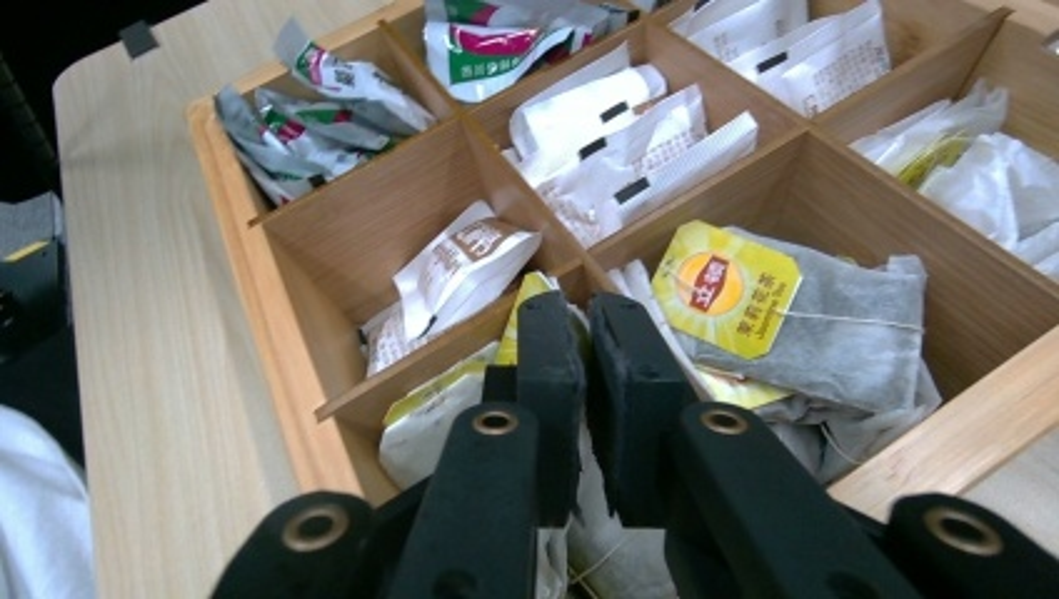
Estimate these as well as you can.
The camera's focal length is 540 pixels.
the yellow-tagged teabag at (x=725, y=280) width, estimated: 1.2 inches
